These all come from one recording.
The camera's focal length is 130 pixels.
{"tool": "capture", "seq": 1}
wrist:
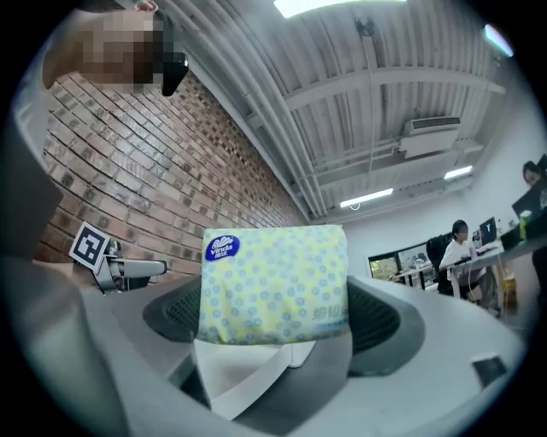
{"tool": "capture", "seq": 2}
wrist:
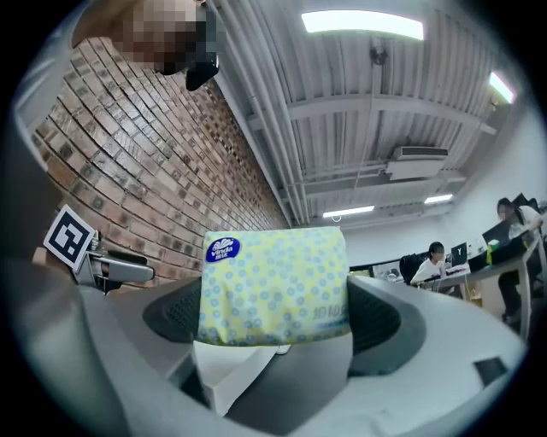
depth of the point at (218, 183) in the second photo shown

0.85 metres

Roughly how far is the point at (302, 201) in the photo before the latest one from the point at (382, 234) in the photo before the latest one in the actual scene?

2.45 metres

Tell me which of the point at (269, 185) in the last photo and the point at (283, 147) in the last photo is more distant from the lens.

The point at (269, 185) in the last photo

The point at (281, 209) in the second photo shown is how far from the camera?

2.78 metres

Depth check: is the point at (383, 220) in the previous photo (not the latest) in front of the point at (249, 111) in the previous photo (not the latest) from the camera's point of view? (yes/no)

No

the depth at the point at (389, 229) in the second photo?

3.10 metres

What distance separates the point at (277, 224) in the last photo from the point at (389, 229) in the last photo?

3.51 metres

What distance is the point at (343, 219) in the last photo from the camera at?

3.47 metres

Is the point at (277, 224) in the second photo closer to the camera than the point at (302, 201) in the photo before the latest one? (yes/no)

Yes

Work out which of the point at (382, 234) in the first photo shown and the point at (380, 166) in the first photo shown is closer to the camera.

The point at (380, 166) in the first photo shown

